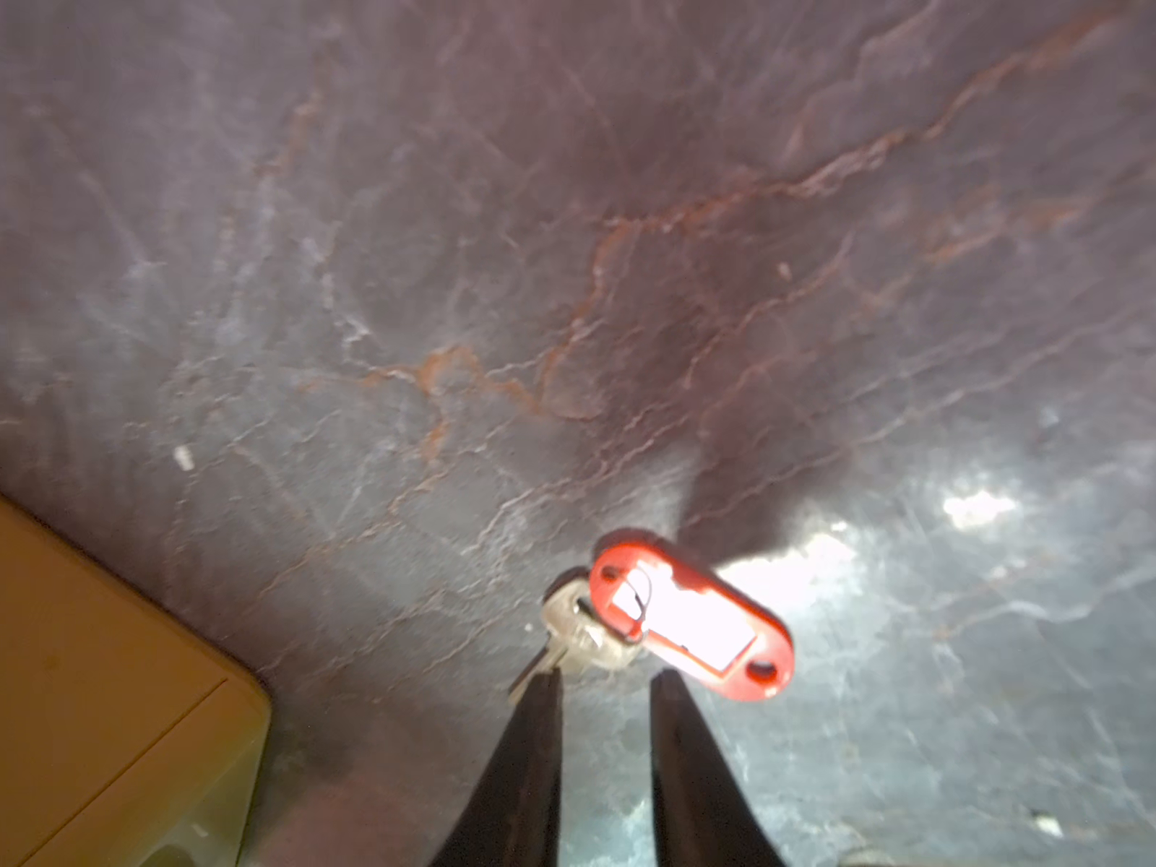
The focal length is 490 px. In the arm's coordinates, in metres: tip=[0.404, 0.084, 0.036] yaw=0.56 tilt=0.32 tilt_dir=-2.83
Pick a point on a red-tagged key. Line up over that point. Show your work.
Red-tagged key: at (662, 600)
Going straight down, the gripper lands at: (630, 622)
Gap right in the image ≈ 0.007 m
Gap up in the image ≈ 0.007 m
Image right, in the arm's axes = (cos(yaw), sin(yaw)) = (cos(0.56), sin(0.56)) = (0.847, 0.531)
Image up, in the arm's axes = (-sin(yaw), cos(yaw)) = (-0.531, 0.847)
Move = gap right × image right + gap up × image up = 0.007 × (0.847, 0.531) + 0.007 × (-0.531, 0.847) = (0.002, 0.010) m
Goal = tip + move = (0.404, 0.084) + (0.002, 0.010) = (0.406, 0.094) m
Distance to move = √(0.002² + 0.010²) = 0.010 m
Lined up before moving (within 0.02 m)? 0.010 < 0.02, so yes
